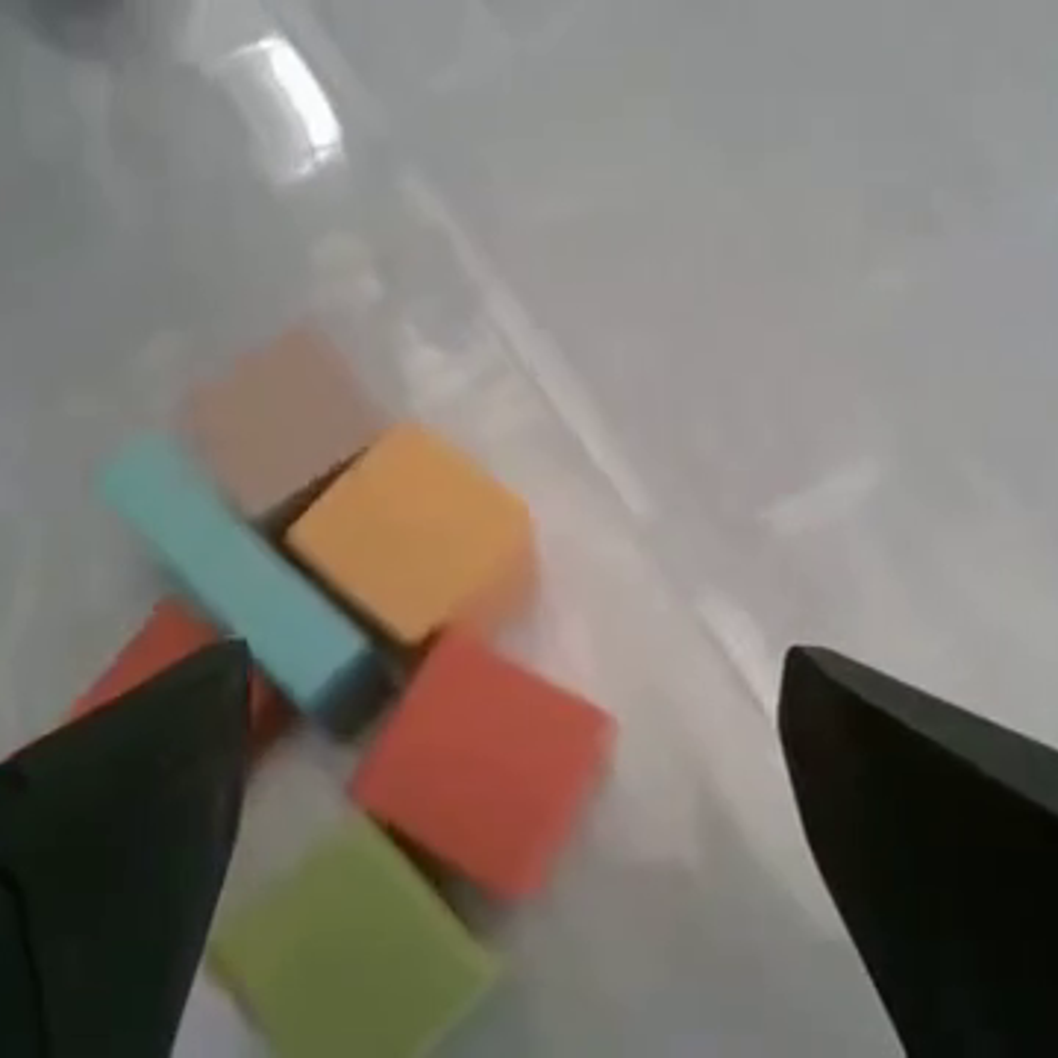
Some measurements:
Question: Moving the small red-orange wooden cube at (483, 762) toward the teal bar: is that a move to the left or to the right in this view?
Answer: left

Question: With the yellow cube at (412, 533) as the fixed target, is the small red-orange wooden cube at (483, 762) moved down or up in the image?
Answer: up

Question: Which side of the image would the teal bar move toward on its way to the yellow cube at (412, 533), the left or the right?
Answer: right

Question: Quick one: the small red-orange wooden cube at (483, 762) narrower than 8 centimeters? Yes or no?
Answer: Yes.

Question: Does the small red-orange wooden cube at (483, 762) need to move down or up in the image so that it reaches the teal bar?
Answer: up

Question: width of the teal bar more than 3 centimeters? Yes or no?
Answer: No.

